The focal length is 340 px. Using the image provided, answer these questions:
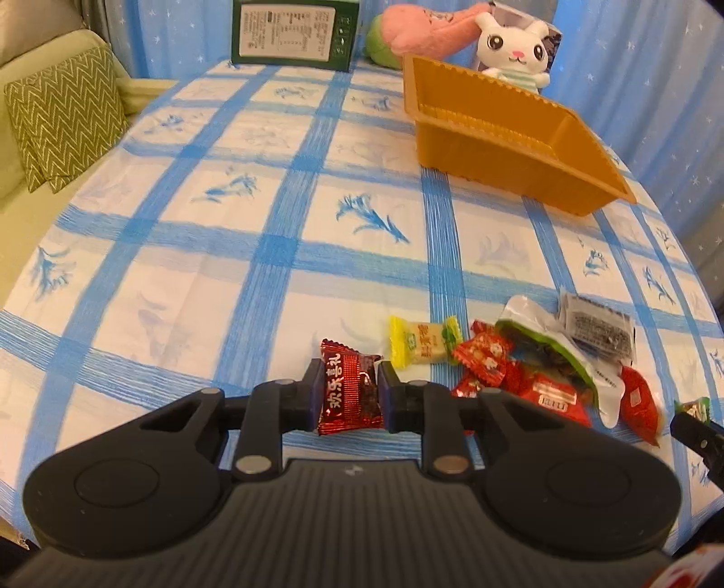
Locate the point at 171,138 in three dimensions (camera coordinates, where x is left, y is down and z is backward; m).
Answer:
(0.194, -0.158, -0.298)

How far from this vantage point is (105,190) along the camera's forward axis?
9.43 inches

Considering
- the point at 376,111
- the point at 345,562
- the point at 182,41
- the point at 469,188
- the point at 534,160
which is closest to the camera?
the point at 345,562

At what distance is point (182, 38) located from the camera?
0.804m

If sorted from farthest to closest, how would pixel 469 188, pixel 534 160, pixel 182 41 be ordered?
pixel 182 41 > pixel 469 188 > pixel 534 160

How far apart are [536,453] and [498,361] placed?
12.6 cm

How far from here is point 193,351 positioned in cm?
17.5

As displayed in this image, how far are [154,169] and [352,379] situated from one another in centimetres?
26.6

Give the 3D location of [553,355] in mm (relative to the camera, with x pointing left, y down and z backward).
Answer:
(-127, 43, -184)

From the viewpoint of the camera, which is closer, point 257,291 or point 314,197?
point 257,291

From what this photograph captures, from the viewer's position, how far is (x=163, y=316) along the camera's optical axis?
0.184 m

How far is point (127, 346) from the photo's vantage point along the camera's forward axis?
168 millimetres

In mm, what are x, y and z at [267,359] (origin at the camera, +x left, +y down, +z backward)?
(48, 41, -181)

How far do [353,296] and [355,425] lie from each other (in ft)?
0.296

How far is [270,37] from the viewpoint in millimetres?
419

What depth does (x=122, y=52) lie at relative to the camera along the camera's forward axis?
0.818m

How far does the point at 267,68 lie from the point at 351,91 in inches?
6.20

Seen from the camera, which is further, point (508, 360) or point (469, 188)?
point (469, 188)

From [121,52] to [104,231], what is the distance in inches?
49.28

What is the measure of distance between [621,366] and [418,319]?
0.168 m

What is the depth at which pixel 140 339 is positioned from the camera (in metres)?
0.172

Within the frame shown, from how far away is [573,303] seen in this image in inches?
8.51
